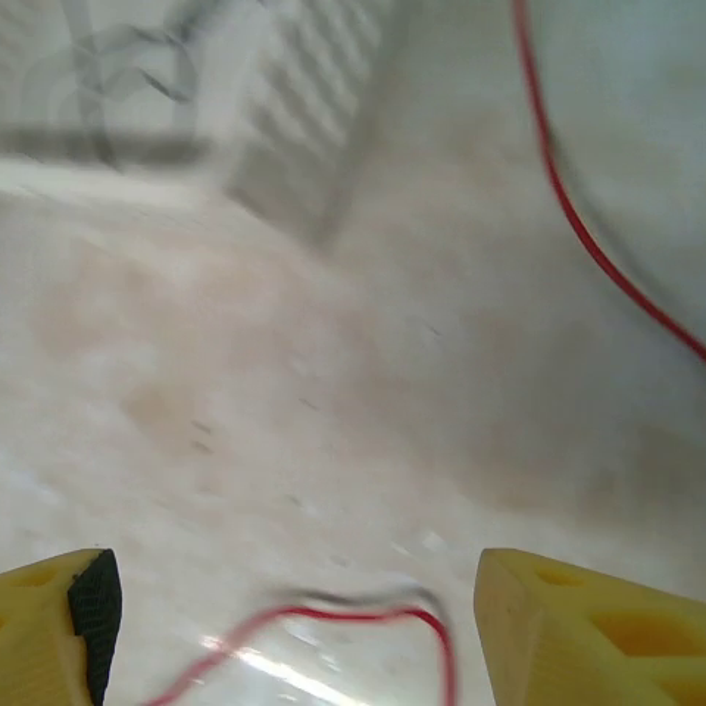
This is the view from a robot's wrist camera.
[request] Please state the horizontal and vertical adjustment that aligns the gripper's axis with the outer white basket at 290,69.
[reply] left: 0.1 cm and up: 7.6 cm
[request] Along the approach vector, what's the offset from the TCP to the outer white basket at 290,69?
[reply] 12.9 cm
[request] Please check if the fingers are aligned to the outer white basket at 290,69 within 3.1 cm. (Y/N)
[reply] N
